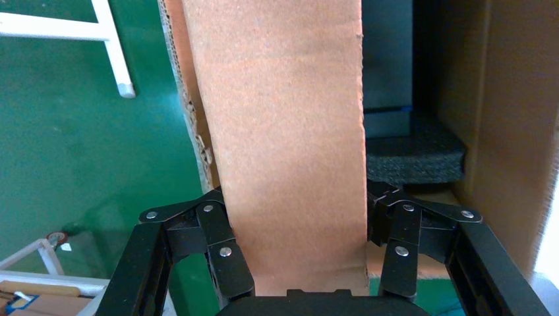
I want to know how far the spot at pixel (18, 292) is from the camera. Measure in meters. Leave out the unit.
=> 1.19
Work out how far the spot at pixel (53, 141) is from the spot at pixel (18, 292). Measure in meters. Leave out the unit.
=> 0.71
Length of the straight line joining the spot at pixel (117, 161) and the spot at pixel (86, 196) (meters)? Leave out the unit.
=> 0.36
